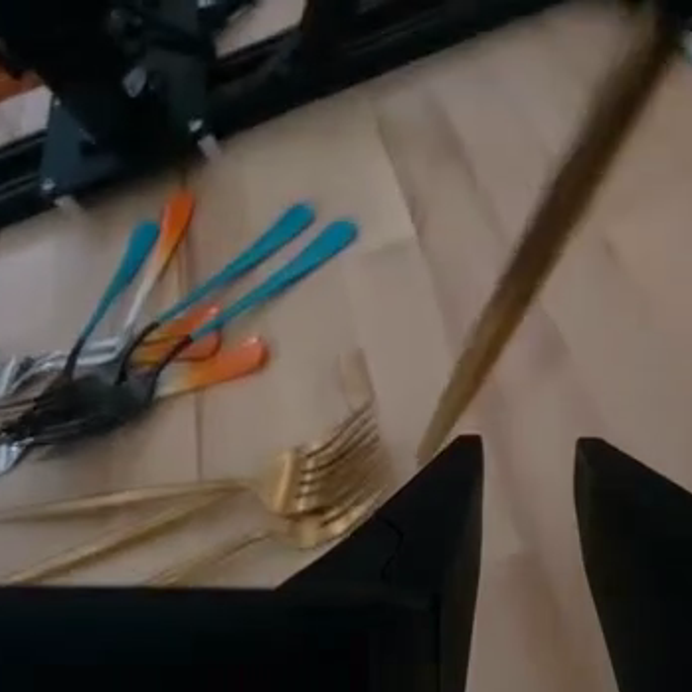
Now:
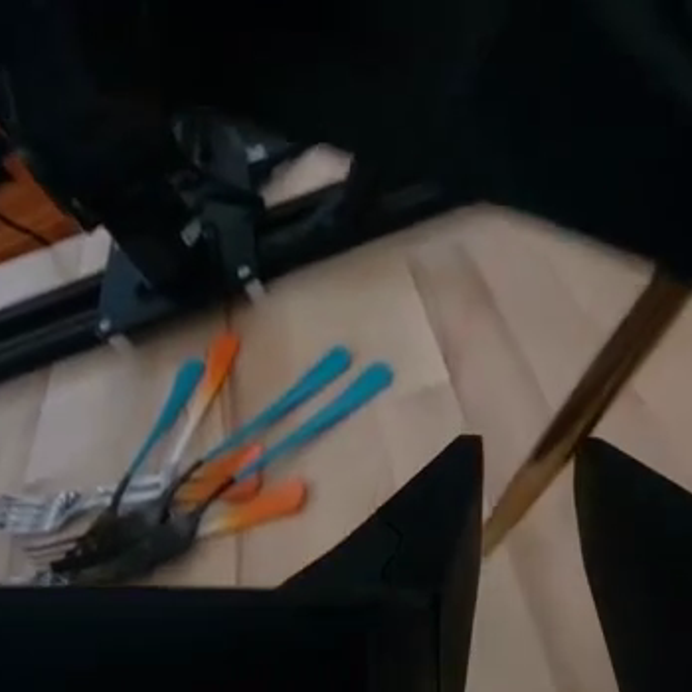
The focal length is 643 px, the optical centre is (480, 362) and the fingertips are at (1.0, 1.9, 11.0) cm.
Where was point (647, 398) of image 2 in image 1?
[620, 246]
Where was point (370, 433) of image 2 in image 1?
[333, 291]
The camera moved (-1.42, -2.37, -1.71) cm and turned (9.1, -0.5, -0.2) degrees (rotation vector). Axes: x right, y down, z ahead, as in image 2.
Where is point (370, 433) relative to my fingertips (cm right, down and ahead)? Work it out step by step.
In image 1: (333, 291)
Lens distortion: small
Without the rotation = (333, 291) rotated by (-9.1, 0.5, 0.2) degrees = (340, 393)
Shift in y = 393 - 433 = -40 px
Pixels from centre = 393 - 362 = 31 px
Depth = (focal length · move down - pixels from centre · move ahead) / shift = (643 · (-2.37) - 31 · (-1.71)) / (-40) = (-1523.91 - (-53.01)) / (-40) = -1470.9 / (-40) = 36.8 cm
Right of the camera = (x - centre x) · depth / focal length = (370 - 480) · 36.8 / 643 = -6.3 cm
Down from the camera = (y - centre y) · depth / focal length = (433 - 362) · 36.8 / 643 = 4.1 cm
From the fingertips = (right, down, depth) - fingertips = (-6.3, 4.1, 36.8) - (1.0, 1.9, 11.0) = (-7.3, 2.2, 25.8) cm
Between the fingers? no
